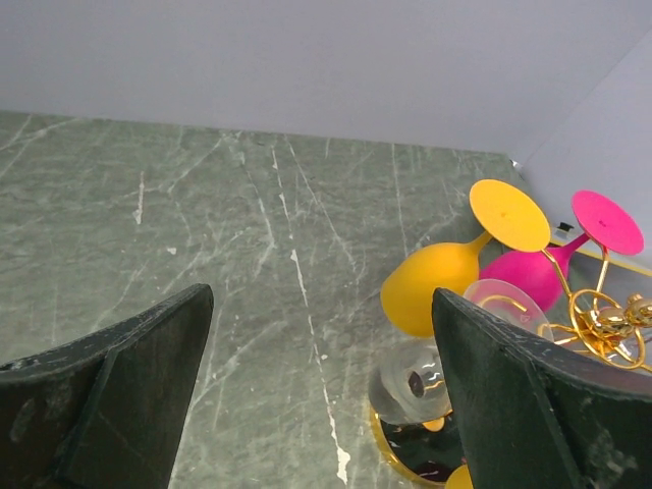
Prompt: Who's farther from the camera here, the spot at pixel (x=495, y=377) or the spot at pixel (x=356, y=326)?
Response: spot at pixel (x=356, y=326)

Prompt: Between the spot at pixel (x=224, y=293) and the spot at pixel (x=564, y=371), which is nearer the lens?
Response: spot at pixel (x=564, y=371)

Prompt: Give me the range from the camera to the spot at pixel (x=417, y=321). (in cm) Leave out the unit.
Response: 40.0

